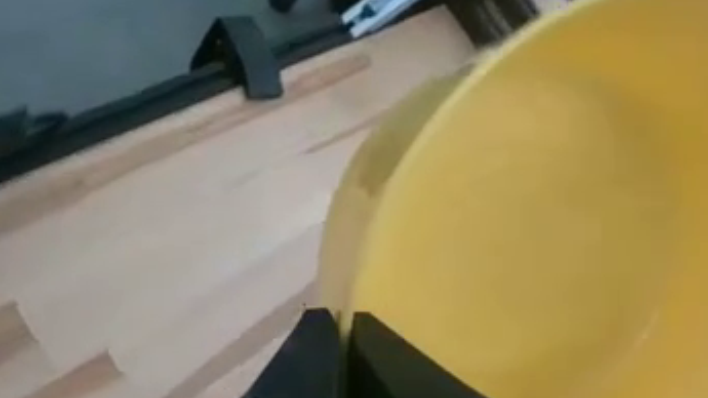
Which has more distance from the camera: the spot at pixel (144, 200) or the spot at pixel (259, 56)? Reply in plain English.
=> The spot at pixel (259, 56) is the farther one.
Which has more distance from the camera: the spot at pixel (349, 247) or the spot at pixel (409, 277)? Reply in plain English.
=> The spot at pixel (409, 277) is the farther one.
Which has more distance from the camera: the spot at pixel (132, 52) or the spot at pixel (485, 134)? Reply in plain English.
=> The spot at pixel (132, 52) is the farther one.
